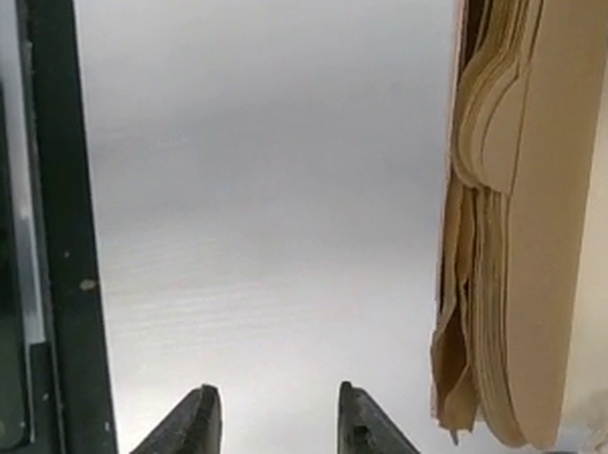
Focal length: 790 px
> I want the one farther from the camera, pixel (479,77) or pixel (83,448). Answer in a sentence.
I think pixel (83,448).
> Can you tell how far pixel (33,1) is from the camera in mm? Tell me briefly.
Roughly 438 mm from the viewpoint.
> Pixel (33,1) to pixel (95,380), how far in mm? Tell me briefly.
Close to 210 mm.
